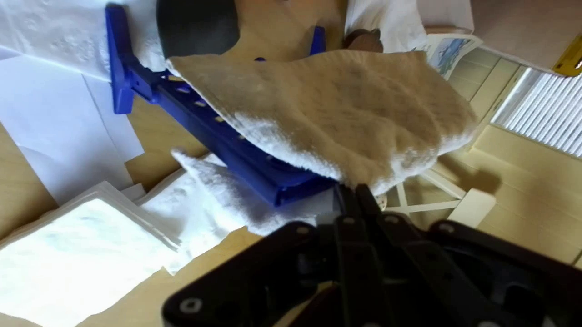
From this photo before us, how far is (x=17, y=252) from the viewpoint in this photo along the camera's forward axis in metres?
0.32

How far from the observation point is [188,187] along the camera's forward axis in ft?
1.44

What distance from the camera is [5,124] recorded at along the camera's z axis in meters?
0.28

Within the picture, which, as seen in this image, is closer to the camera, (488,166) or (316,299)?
(316,299)

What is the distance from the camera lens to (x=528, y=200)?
3.998 feet

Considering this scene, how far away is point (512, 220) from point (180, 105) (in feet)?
4.41

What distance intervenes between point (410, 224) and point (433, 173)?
1.36 m

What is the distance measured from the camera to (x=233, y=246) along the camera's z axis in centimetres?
59.1

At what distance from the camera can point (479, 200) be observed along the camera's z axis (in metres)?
1.19

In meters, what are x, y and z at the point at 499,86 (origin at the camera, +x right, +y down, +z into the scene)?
(0.826, -0.320, 1.346)

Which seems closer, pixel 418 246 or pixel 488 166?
pixel 418 246

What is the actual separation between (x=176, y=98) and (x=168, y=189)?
0.675ft

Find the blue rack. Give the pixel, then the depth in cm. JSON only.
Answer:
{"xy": [232, 154], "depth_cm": 18.8}

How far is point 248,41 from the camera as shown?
403 millimetres

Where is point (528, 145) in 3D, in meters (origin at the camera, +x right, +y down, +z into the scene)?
(0.890, -0.077, 1.266)

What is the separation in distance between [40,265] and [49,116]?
0.534 feet

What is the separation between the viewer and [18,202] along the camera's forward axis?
1.049 feet

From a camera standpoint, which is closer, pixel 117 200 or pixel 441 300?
pixel 441 300
